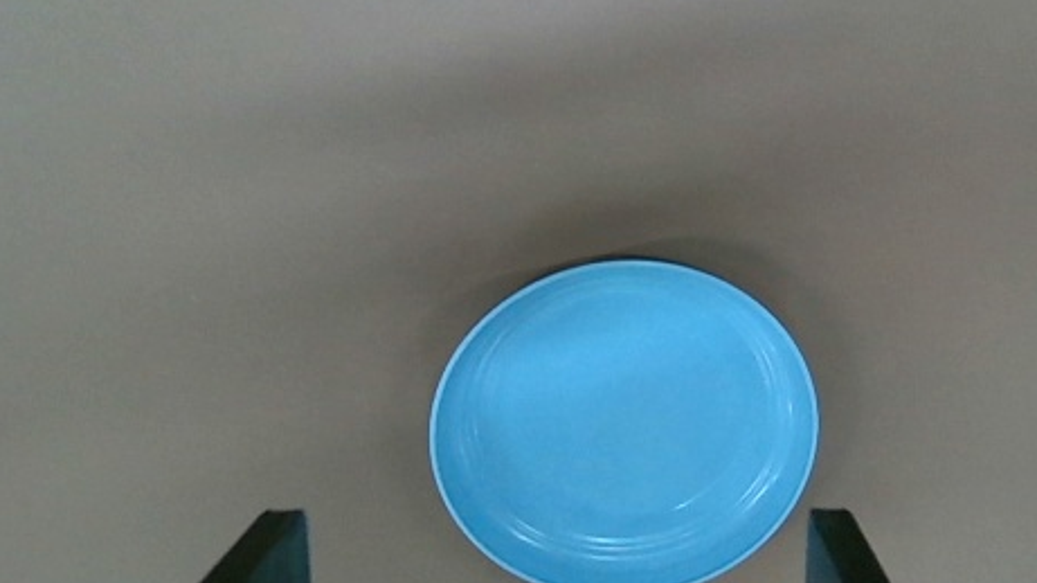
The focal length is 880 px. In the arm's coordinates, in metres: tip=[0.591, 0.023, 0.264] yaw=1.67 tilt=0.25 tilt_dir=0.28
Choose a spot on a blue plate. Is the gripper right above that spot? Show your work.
Blue plate: pixel (624, 415)
Going straight down, the gripper lands at: (565, 148)
Gap right in the image ≈ 0.025 m
Gap up in the image ≈ -0.144 m
Image right, in the arm's axes = (cos(yaw), sin(yaw)) = (cos(1.67), sin(1.67)) = (-0.099, 0.995)
Image up, in the arm's axes = (-sin(yaw), cos(yaw)) = (-0.995, -0.099)
Move = gap right * image right + gap up * image up = 0.025 * (-0.099, 0.995) + (-0.144) * (-0.995, -0.099) = (0.141, 0.039) m
Target = tip + move = (0.591, 0.023) + (0.141, 0.039) = (0.732, 0.062) m
Distance to move = sqrt(0.141^2 + 0.039^2) = 0.146 m
Lined up (within 0.02 m)? 0.146 >= 0.02, so no
